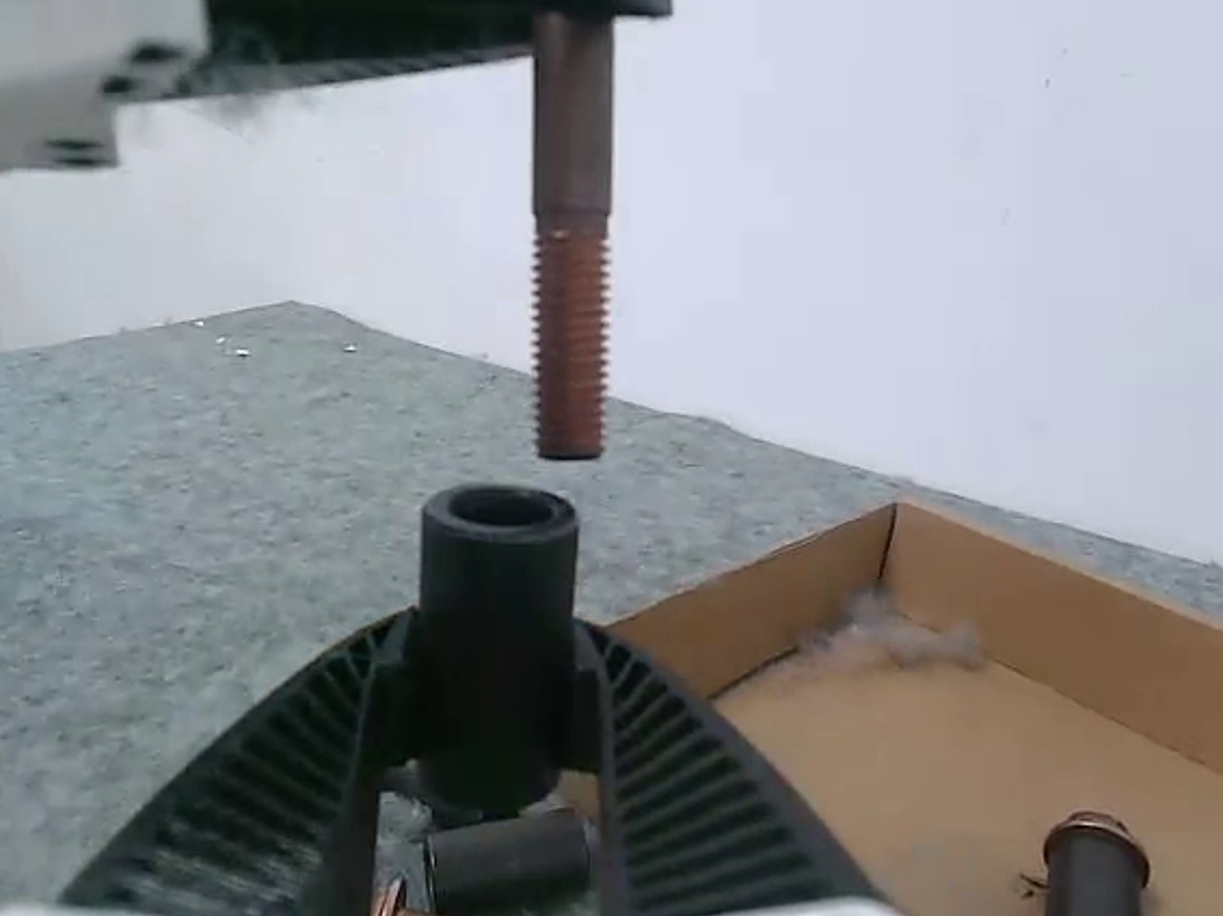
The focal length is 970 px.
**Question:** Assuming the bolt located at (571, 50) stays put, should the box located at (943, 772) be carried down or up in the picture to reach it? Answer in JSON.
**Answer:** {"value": "up"}

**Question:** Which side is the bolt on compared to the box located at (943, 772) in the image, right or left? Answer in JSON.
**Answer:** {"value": "left"}

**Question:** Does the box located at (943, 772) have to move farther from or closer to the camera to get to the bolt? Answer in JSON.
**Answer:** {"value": "closer"}

